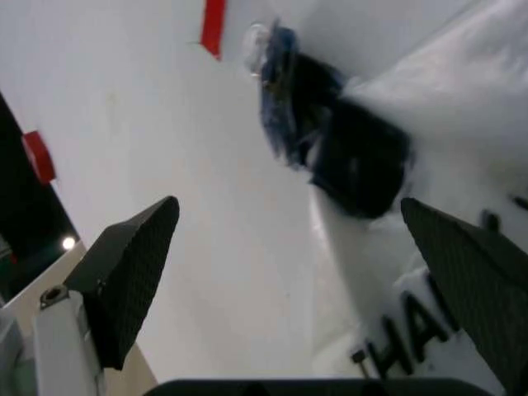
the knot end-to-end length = 12 centimetres
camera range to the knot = 14 centimetres
